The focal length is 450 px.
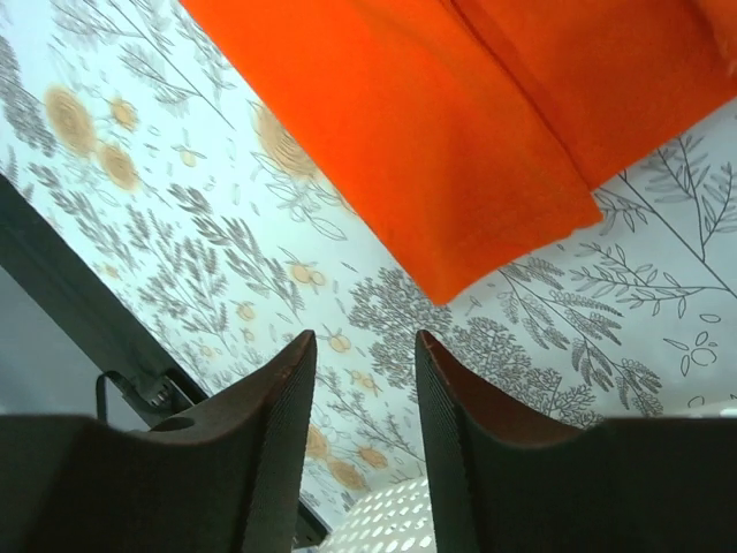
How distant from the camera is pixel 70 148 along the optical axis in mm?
293

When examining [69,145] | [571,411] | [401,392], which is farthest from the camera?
[69,145]

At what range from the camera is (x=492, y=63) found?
0.153m

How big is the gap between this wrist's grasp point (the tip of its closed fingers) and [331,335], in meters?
0.119

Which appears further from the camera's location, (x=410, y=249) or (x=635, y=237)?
(x=410, y=249)

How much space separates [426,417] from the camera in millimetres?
122

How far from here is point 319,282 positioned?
0.816 feet

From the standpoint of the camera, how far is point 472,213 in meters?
0.180

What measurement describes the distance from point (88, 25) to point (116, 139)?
0.196ft

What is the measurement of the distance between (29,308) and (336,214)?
0.399 metres

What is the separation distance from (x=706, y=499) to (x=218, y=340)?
32.0cm

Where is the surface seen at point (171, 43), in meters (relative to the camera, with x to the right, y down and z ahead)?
(-0.096, -0.116, 0.218)

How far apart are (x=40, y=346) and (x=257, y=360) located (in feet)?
1.072

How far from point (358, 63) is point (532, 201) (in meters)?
0.086

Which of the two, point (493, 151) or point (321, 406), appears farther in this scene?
point (321, 406)

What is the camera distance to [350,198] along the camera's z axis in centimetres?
20.9

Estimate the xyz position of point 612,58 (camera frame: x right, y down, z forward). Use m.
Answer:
(0.076, -0.070, 0.140)

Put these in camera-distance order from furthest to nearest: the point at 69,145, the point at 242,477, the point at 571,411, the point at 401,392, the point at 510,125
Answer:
the point at 69,145, the point at 401,392, the point at 571,411, the point at 510,125, the point at 242,477

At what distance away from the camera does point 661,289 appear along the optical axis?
170 millimetres

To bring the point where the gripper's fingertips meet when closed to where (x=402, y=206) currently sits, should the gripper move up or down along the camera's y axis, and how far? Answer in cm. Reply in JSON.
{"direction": "up", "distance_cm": 5.1}

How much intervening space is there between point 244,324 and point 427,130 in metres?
0.183

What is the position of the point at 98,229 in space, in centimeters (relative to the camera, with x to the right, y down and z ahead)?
(-19.5, -3.7, 32.3)

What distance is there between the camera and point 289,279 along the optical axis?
0.259 m

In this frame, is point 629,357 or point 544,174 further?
point 629,357

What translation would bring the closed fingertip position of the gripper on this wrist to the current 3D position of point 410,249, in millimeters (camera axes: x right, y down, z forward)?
(20, -34, 54)

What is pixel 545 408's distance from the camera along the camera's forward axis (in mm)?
220

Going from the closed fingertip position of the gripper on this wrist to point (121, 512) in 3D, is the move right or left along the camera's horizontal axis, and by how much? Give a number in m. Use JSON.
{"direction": "left", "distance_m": 0.021}
